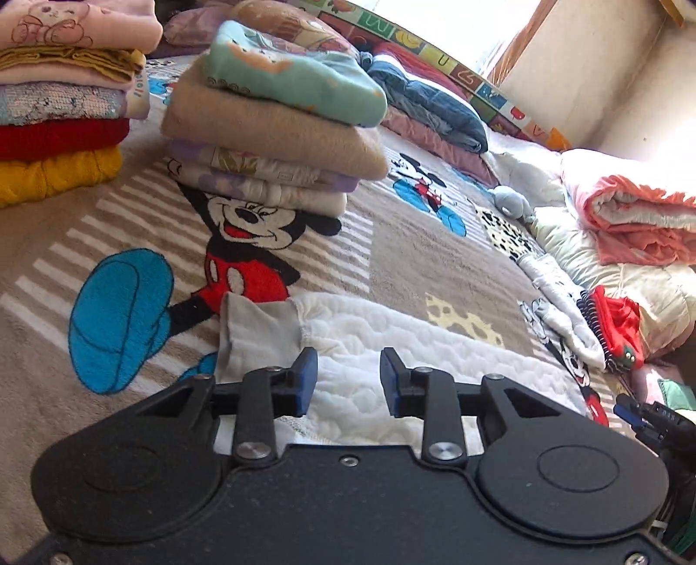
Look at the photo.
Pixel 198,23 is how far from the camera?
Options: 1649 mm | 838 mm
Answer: 838 mm
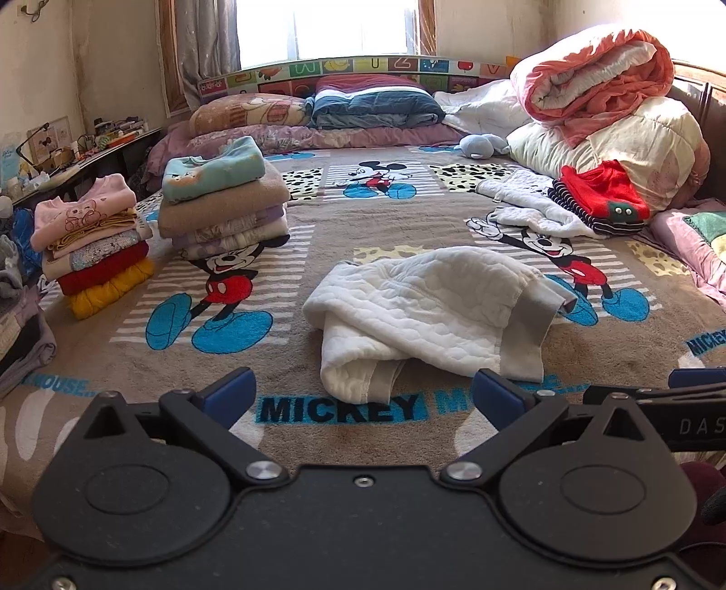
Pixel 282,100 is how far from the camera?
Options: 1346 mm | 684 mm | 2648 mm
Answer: 1346 mm
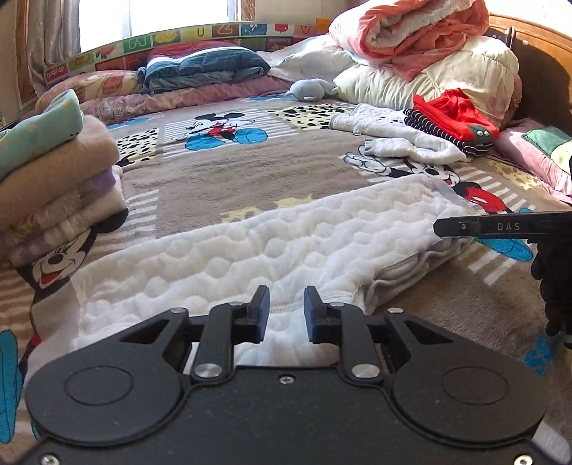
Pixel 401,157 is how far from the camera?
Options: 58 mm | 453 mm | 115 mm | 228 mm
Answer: 453 mm
